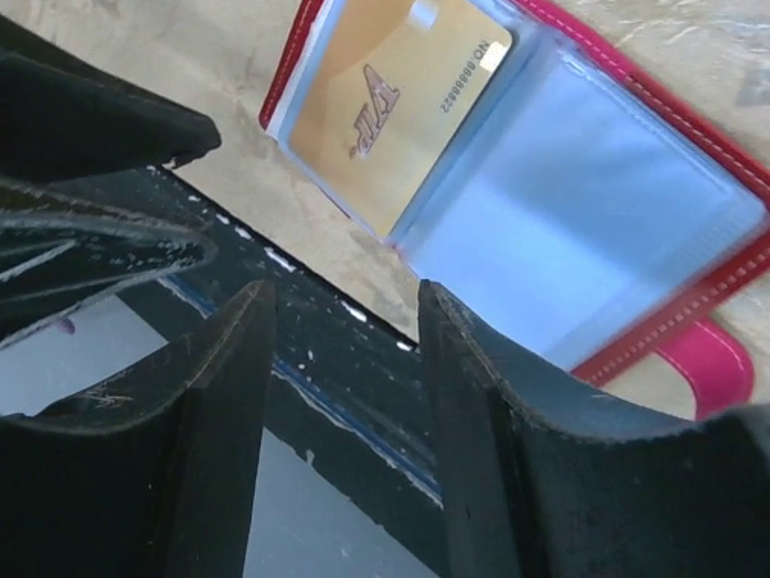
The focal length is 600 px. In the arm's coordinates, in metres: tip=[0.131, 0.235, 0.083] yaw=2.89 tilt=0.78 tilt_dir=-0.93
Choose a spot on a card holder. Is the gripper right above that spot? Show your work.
Card holder: pixel (497, 144)
Spot straight below the gripper: (458, 217)
Error right in the picture ≈ 0.011 m
Error up in the picture ≈ 0.027 m
Picture right, in the arm's axes = (cos(yaw), sin(yaw)) = (cos(2.89), sin(2.89)) = (-0.969, 0.249)
Picture up, in the arm's axes = (-sin(yaw), cos(yaw)) = (-0.249, -0.969)
Move = error right · picture right + error up · picture up = 0.011 · (-0.969, 0.249) + 0.027 · (-0.249, -0.969) = (-0.017, -0.023) m
New position = tip + move = (0.131, 0.235) + (-0.017, -0.023) = (0.114, 0.212) m
Distance to move = √((-0.017)² + (-0.023)²) = 0.029 m
Lined up (within 0.02 m)? 0.029 ≥ 0.02, so no
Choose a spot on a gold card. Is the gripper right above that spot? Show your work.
Gold card: pixel (413, 52)
Spot straight below the gripper: (458, 217)
Error right in the picture ≈ -0.019 m
Error up in the picture ≈ 0.050 m
Picture right, in the arm's axes = (cos(yaw), sin(yaw)) = (cos(2.89), sin(2.89)) = (-0.969, 0.249)
Picture up, in the arm's axes = (-sin(yaw), cos(yaw)) = (-0.249, -0.969)
Move = error right · picture right + error up · picture up = -0.019 · (-0.969, 0.249) + 0.050 · (-0.249, -0.969) = (0.006, -0.053) m
New position = tip + move = (0.131, 0.235) + (0.006, -0.053) = (0.137, 0.182) m
Distance to move = √(0.006² + (-0.053)²) = 0.053 m
Lined up (within 0.02 m)? 0.053 ≥ 0.02, so no
